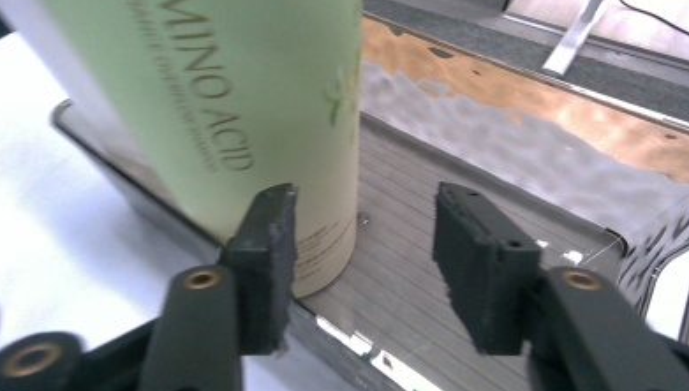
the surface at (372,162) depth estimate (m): 0.248
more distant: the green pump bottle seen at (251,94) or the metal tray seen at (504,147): metal tray
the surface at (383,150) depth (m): 0.254
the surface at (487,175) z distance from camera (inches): 9.5
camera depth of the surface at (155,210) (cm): 16.1
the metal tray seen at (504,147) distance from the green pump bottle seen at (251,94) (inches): 7.0
